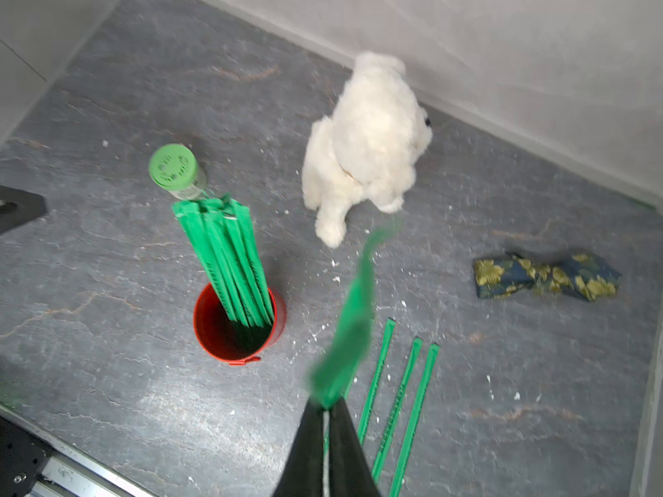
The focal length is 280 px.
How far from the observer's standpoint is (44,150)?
0.46 metres

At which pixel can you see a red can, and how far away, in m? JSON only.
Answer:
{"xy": [233, 334], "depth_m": 0.386}

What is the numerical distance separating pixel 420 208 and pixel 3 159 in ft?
2.30

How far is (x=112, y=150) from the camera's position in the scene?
0.47 m

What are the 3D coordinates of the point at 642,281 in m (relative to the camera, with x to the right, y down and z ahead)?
(0.520, 0.051, 0.468)

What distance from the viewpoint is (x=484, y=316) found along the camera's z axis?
17.42 inches

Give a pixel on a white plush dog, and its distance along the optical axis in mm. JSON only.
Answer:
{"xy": [363, 142], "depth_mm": 277}

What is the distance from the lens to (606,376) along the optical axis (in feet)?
1.42

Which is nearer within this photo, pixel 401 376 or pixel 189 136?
pixel 401 376

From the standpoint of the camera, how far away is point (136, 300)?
1.376 ft

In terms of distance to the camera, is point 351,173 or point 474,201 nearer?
point 351,173

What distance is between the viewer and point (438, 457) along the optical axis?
397 mm

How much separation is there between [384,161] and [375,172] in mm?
15

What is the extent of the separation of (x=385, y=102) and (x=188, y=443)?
47.1cm

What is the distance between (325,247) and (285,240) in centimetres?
6.7

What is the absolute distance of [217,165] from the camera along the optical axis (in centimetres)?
47.2

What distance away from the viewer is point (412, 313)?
43.7cm

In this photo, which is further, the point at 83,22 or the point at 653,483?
the point at 83,22

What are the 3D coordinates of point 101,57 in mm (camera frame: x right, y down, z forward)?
(-421, -326, 507)
